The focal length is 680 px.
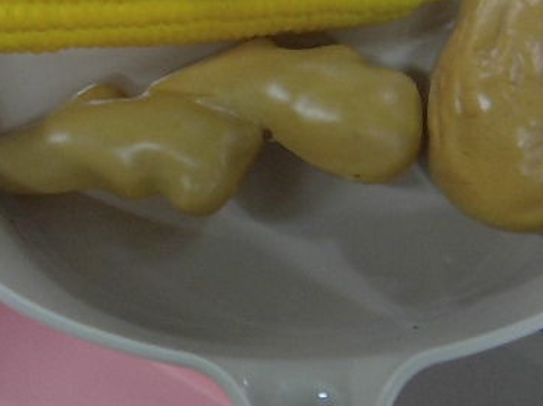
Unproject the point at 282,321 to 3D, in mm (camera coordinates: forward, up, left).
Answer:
(197, -34, -3)

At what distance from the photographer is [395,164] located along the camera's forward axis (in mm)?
191

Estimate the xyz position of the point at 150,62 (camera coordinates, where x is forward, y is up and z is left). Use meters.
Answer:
(0.205, 0.042, 0.036)

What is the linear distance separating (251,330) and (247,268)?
19 millimetres

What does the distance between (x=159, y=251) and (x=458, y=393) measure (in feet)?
0.66

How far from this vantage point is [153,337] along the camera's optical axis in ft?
0.56

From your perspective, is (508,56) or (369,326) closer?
(508,56)

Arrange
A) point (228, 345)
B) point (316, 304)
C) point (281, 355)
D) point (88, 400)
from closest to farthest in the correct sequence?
point (281, 355) → point (228, 345) → point (316, 304) → point (88, 400)

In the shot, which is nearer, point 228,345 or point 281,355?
point 281,355

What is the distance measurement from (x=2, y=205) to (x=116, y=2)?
2.62 inches

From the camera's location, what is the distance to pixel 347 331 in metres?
0.19

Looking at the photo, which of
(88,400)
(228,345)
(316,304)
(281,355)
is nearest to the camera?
(281,355)

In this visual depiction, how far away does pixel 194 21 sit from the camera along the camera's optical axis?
0.610ft

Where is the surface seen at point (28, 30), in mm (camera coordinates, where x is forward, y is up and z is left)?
(172, 44, 61)

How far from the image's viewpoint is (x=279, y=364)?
0.502ft

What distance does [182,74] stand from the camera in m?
0.19

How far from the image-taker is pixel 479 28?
178mm

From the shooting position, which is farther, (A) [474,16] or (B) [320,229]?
(B) [320,229]

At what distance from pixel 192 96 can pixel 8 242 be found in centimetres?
6.4

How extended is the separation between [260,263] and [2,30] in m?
0.10

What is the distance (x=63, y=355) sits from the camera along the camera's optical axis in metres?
0.35

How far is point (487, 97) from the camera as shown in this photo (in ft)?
0.56

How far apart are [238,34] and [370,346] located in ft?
0.31
